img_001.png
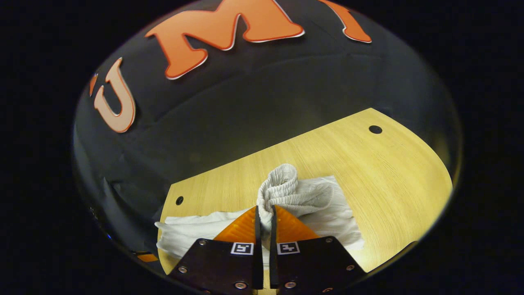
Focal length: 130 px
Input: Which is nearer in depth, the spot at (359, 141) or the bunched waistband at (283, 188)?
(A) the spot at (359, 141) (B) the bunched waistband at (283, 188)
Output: B
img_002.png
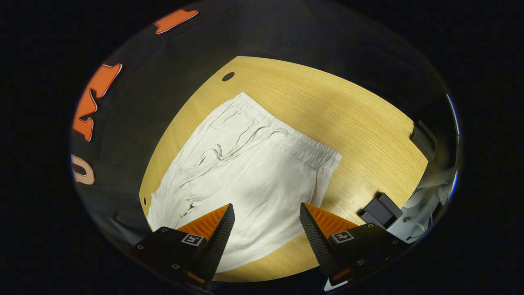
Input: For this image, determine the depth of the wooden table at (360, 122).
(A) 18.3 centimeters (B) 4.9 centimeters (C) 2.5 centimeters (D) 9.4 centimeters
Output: A
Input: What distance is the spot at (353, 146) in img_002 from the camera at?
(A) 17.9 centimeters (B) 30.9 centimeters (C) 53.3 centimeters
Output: A
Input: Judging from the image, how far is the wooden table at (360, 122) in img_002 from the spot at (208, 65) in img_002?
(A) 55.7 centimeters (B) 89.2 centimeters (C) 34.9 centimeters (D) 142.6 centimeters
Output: A
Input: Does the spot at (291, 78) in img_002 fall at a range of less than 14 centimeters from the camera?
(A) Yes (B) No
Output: B
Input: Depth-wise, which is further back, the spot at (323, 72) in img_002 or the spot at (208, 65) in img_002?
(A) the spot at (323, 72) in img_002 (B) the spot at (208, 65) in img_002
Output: B
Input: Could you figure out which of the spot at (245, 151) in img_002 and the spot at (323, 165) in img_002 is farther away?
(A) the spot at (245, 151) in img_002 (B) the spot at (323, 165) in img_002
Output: A
